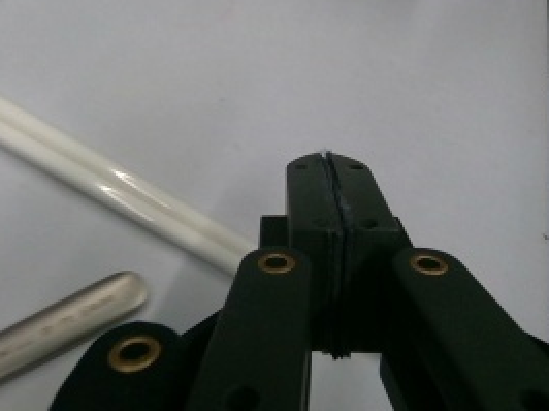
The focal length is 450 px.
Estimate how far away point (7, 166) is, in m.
0.145
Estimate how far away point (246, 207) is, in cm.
15.0
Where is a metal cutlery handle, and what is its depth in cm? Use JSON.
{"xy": [11, 343], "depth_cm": 11.6}
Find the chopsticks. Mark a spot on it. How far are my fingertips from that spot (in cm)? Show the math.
Where the fingertips would meet: at (323, 193), depth ≈ 11.4 cm
Chopsticks: at (54, 157), depth ≈ 14.9 cm
Forward = object depth − fingertip depth = 14.9 − 11.4 = 3.5 cm
Right of the fingertips ≈ -8.6 cm
Down from the fingertips ≈ -0.9 cm
Total distance = √(forward² + right² + down²) = √(3.5² + (-8.6)² + (-0.9)²) = 9.3 cm
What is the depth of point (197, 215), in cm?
14.5
